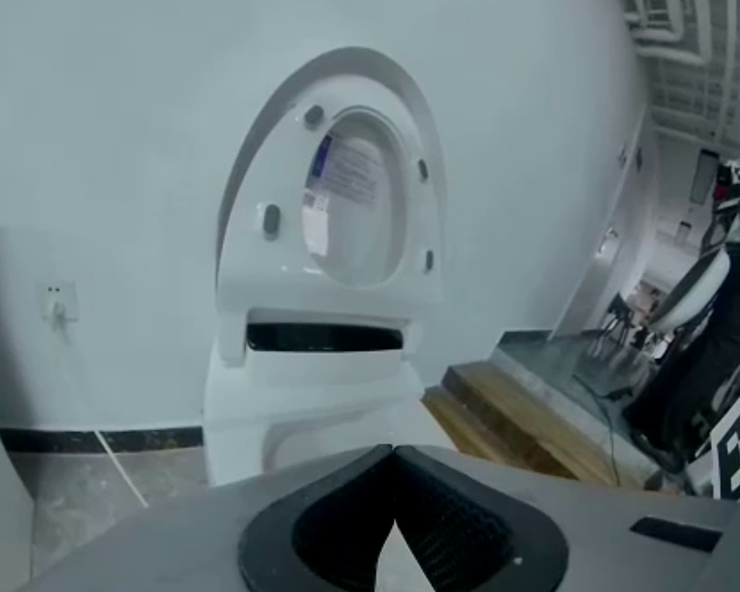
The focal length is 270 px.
Query: As seen in the photo, which lies farther from the camera: pixel [514, 296] or pixel [164, 255]? Answer in a sentence.
Result: Pixel [514, 296] is the more distant one.
Query: As seen in the photo, which lies farther from the camera: pixel [494, 400] or pixel [567, 377]? Answer in a sentence.
Result: Pixel [567, 377] is the more distant one.
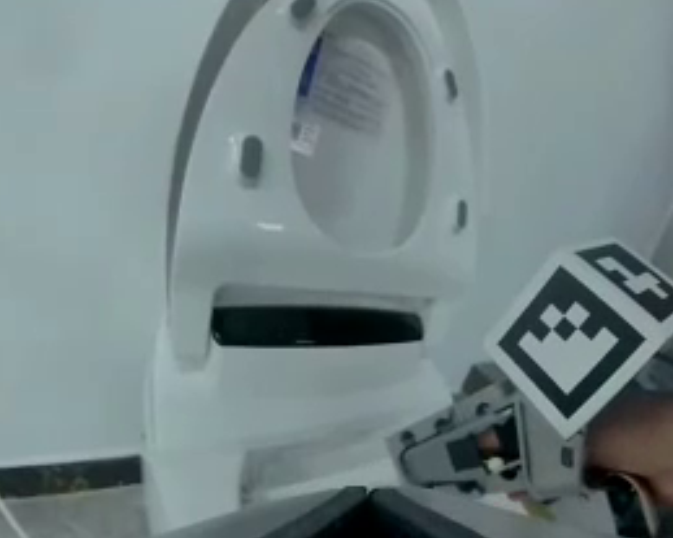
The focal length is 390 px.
Query: As seen in the photo, which lies farther from the camera: pixel [588, 191] or pixel [554, 105]? Answer in a sentence.
Result: Pixel [588, 191] is the more distant one.
Query: As seen in the photo, which lies farther from the camera: pixel [185, 362] or pixel [370, 154]? Answer in a sentence.
Result: Pixel [370, 154] is the more distant one.
